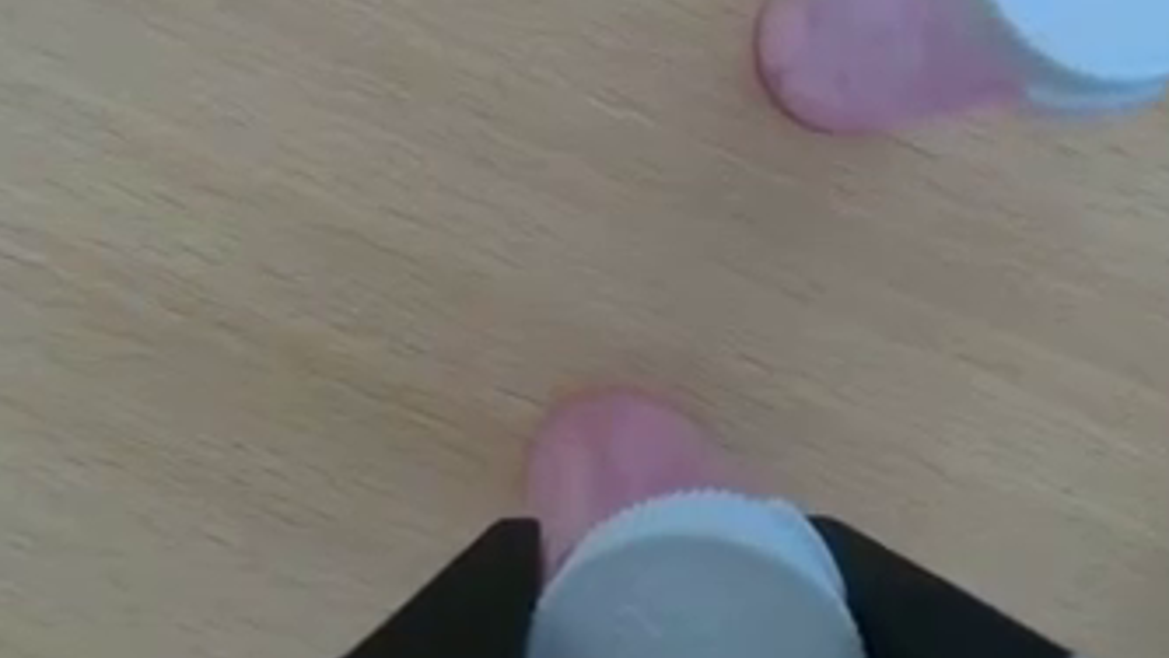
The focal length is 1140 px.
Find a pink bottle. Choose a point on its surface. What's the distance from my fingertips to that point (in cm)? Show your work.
Where the fingertips would meet: pixel (654, 585), depth ≈ 10.9 cm
Pink bottle: pixel (680, 656), depth ≈ 8.4 cm
Ahead = object depth - fingertip depth = 8.4 - 10.9 = -2.5 cm
Right of the fingertips ≈ 0.0 cm
Down from the fingertips ≈ 0.1 cm
Total distance = sqrt(ahead^2 + right^2 + down^2) = sqrt((-2.5)^2 + 0.0^2 + 0.1^2) = 2.5 cm
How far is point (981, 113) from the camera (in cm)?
14.8
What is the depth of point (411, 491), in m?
0.14
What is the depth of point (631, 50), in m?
0.14
